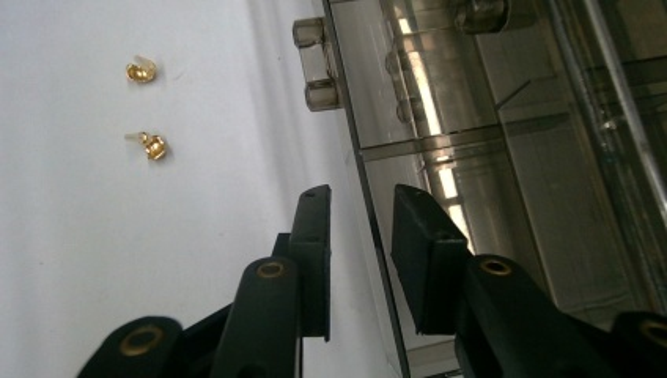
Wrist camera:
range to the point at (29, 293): 16 centimeters
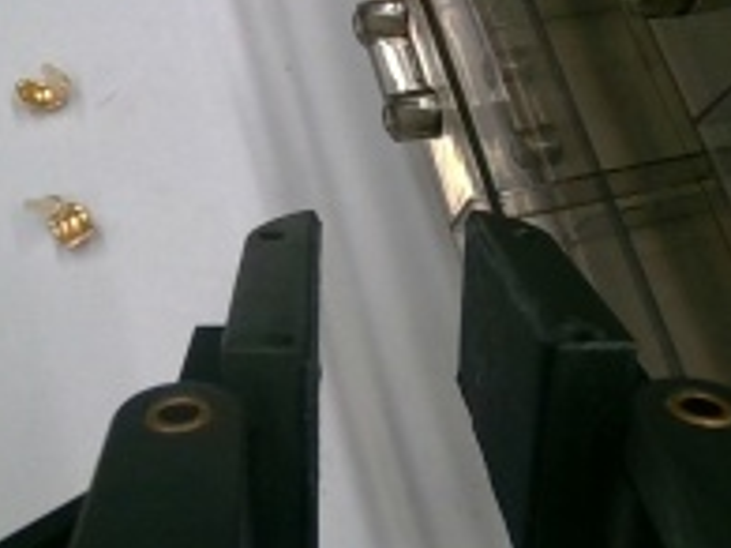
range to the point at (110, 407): 20 centimeters
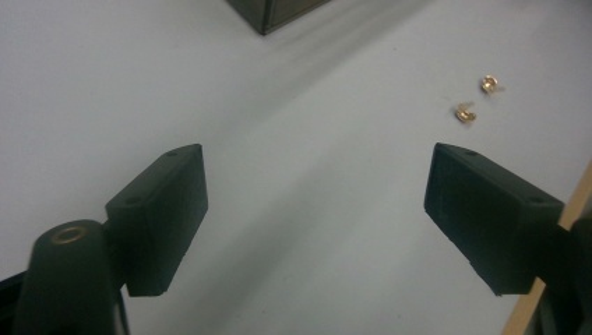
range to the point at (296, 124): 19 centimeters
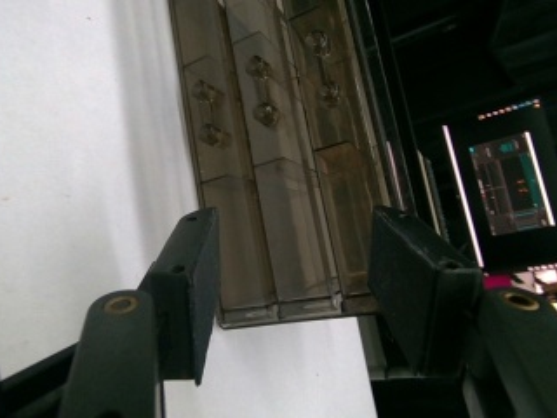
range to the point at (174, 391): 17 centimeters
